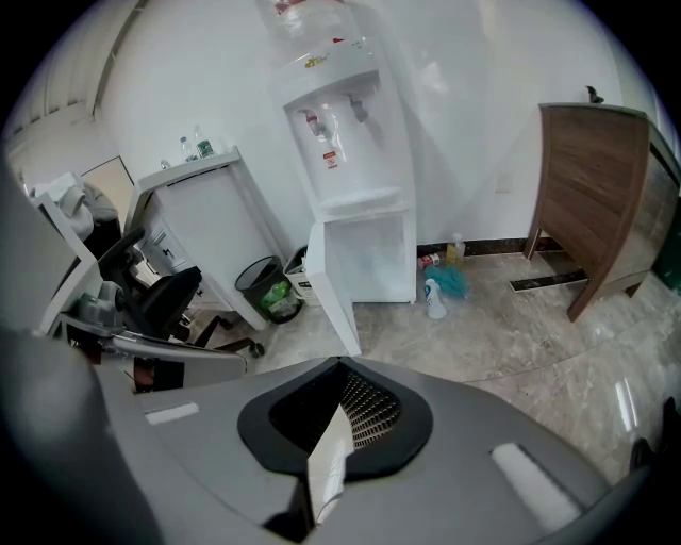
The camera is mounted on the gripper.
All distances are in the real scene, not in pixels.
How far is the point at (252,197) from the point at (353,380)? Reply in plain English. That's roughly 934mm.
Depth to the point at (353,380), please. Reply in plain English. That's 89mm.
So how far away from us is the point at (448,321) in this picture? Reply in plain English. Close to 504mm.
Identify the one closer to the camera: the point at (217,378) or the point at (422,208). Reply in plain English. The point at (217,378) is closest.
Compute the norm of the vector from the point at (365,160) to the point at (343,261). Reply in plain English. Roughly 325mm.
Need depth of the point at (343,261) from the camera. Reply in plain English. Approximately 563mm.
